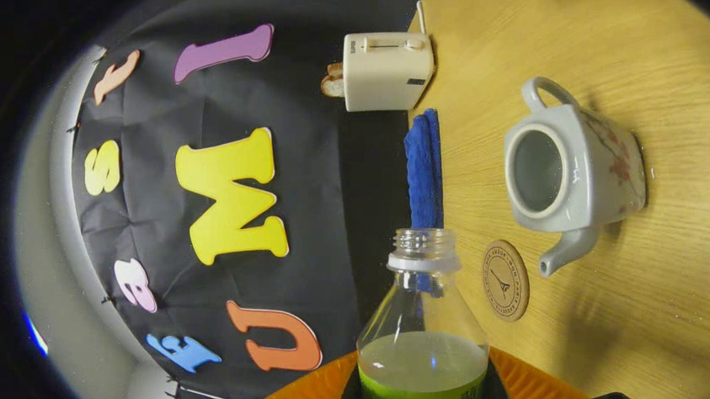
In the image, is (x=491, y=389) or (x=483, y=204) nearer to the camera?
(x=491, y=389)

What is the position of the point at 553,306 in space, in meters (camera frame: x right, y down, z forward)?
(0.143, 0.086, 0.142)

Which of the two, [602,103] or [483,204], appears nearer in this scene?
[602,103]

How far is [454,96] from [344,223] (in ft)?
1.271

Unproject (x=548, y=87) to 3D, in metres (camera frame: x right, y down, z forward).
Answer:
(0.088, -0.069, 0.097)

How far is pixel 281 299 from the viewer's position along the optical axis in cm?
63.7

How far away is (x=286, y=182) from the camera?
2.002 ft

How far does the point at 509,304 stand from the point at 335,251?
448mm

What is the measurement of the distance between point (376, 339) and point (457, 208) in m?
0.294

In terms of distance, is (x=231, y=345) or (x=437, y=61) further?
(x=231, y=345)

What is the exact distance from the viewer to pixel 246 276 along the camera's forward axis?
642 mm

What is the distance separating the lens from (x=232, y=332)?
2.219ft

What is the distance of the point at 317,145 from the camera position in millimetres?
608

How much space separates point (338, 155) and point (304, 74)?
0.253m

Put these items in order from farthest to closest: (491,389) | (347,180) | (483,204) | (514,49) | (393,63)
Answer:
(347,180) > (393,63) > (483,204) > (514,49) > (491,389)

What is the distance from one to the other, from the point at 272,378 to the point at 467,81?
1.000 metres

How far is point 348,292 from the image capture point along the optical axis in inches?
24.29

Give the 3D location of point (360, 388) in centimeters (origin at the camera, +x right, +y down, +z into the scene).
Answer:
(-0.3, 9.5, 9.3)

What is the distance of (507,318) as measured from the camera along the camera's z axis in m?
0.208

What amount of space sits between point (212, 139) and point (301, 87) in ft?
0.876

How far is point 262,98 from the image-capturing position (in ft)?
2.012

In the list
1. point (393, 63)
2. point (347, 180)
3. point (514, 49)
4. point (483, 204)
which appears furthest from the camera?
point (347, 180)

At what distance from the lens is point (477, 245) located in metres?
0.286
